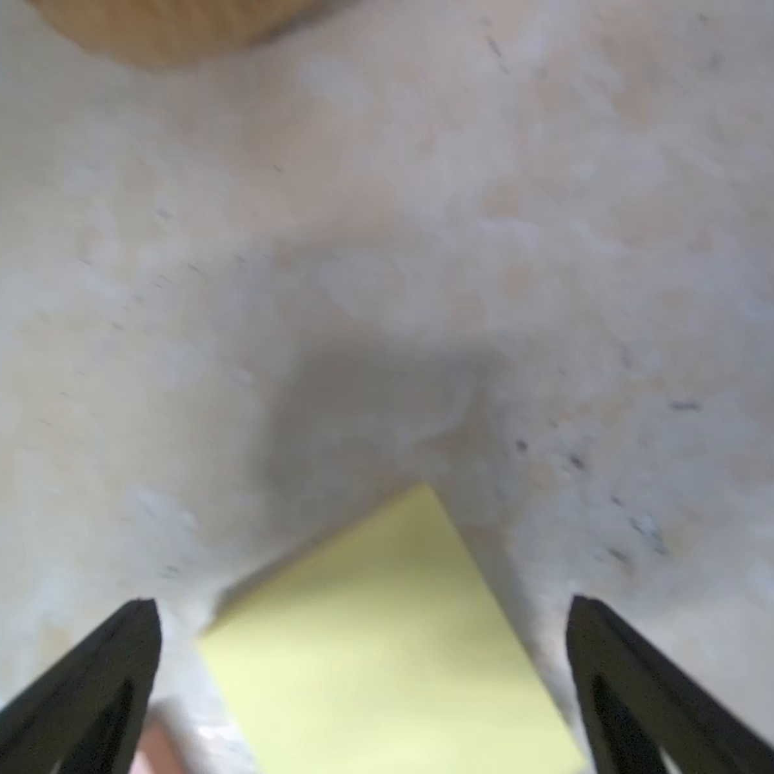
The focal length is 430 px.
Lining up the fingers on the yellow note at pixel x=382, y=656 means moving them 0.8 cm right and 3.5 cm down.
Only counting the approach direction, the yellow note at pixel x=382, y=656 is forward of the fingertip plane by 1.5 cm.
